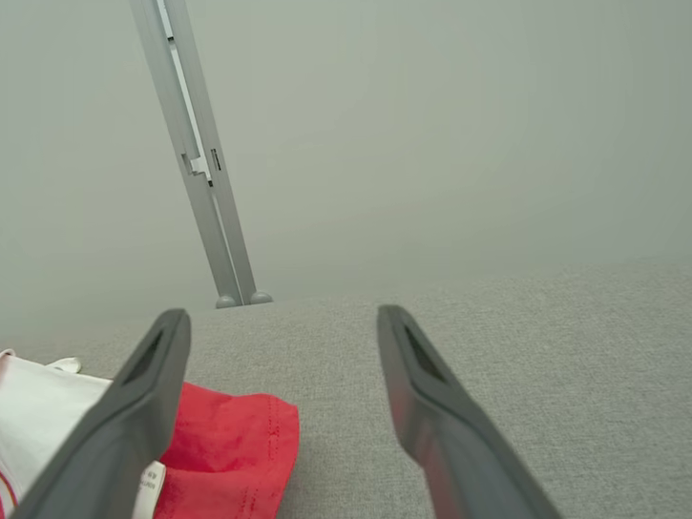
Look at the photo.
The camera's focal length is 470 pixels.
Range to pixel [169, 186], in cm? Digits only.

77.4

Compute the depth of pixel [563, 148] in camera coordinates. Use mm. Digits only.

748

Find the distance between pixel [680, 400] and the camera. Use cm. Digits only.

30.8

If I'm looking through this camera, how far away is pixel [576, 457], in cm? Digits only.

27.4

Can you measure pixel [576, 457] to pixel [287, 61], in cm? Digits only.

62.2

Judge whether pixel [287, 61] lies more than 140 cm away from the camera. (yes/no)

no

